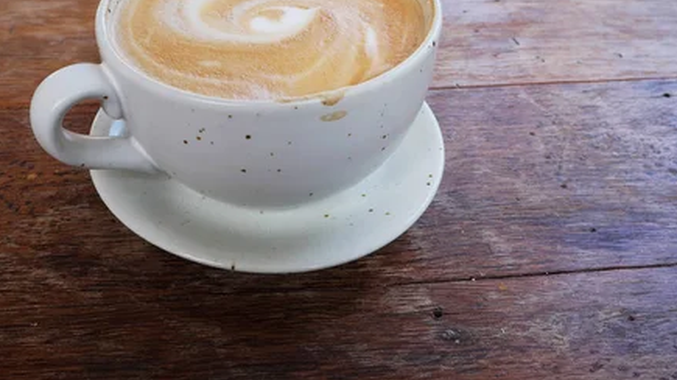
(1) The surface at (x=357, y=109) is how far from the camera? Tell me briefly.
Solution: Approximately 35.1 centimeters.
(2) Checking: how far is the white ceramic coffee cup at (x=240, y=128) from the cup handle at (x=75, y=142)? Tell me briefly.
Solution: Just about 7.3 centimeters.
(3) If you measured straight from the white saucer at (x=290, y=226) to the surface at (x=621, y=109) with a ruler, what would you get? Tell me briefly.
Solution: They're about 17.5 centimeters apart.
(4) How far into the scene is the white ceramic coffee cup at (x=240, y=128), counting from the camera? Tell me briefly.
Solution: That's 34.6 centimeters.
